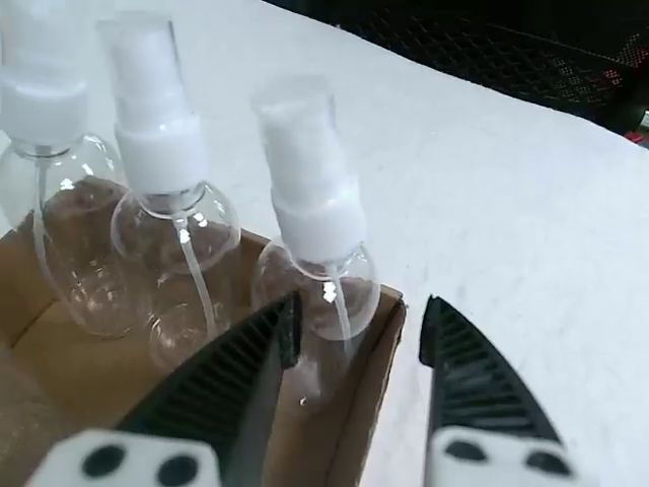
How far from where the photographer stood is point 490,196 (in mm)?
342

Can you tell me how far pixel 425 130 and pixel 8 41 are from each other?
1.036 feet

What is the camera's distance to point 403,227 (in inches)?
12.13

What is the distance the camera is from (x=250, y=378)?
9.9 cm

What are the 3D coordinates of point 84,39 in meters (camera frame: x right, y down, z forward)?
(-0.216, -0.177, 0.395)

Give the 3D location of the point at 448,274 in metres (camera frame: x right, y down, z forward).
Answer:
(0.072, 0.019, 0.287)

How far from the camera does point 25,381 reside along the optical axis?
0.211m

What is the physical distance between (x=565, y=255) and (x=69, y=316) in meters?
0.304

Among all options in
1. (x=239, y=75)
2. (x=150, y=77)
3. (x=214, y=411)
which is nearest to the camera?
(x=214, y=411)

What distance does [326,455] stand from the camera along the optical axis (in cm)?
21.0

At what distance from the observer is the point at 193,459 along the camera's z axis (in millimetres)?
74

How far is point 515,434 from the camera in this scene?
0.081 meters

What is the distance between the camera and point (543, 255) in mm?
311

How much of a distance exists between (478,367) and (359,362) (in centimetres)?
14.0

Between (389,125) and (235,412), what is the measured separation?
1.084 ft

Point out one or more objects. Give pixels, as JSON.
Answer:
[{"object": "clear capped plastic bottle", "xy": [321, 289]}]

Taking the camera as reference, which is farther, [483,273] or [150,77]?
[483,273]

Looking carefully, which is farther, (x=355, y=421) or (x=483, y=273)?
(x=483, y=273)
